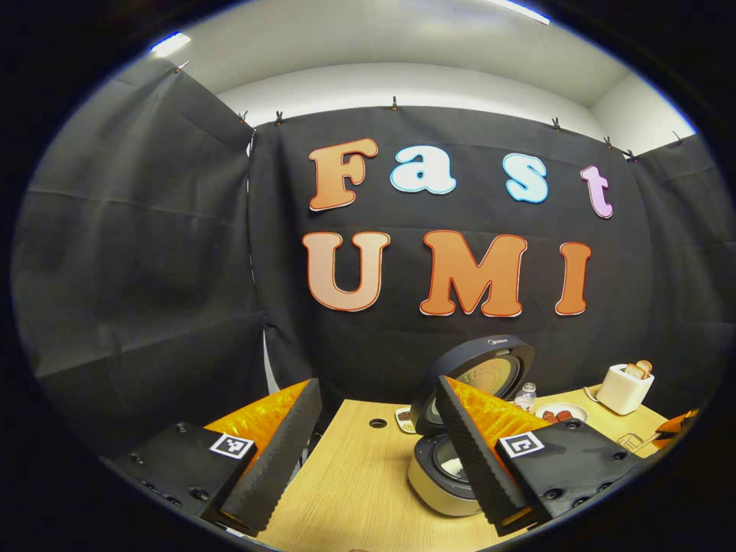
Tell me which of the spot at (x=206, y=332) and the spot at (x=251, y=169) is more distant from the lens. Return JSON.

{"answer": "spot at (x=251, y=169)"}

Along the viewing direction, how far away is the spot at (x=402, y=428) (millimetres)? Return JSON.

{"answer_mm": 622}

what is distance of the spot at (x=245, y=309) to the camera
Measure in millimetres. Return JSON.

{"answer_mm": 880}

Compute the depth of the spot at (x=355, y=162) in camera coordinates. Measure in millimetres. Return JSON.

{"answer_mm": 860}

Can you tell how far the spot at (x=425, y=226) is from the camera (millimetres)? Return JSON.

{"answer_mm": 811}

